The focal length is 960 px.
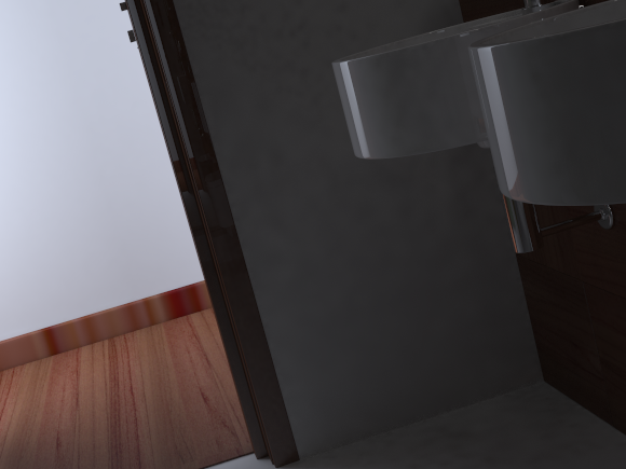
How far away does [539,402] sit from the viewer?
2200 millimetres

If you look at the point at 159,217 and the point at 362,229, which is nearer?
the point at 362,229

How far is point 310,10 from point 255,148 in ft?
1.04

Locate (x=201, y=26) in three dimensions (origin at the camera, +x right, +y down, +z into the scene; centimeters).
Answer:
(-24, -44, 201)

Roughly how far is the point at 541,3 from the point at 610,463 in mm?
873

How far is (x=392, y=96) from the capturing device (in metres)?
1.50

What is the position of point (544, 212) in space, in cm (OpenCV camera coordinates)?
(48, -4, 202)

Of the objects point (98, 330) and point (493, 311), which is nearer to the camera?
point (493, 311)

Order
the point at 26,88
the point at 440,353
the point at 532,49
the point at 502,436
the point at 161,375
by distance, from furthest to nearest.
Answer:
1. the point at 26,88
2. the point at 161,375
3. the point at 440,353
4. the point at 502,436
5. the point at 532,49

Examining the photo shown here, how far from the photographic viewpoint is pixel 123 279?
3.63 meters

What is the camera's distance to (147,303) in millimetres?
3644

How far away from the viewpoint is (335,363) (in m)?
2.18

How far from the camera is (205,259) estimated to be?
85.1 inches

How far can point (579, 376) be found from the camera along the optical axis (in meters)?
2.10

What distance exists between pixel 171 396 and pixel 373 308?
2.97ft

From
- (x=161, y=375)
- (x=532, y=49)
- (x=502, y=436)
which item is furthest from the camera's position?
(x=161, y=375)

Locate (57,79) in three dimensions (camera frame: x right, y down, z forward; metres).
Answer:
(-0.94, -0.57, 3.47)

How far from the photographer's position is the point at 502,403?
224 cm

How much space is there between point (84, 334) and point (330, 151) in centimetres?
185

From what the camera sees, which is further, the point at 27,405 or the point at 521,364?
the point at 27,405

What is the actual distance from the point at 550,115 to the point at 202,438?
1725 mm

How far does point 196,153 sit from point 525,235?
73 centimetres

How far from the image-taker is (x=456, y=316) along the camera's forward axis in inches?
87.9
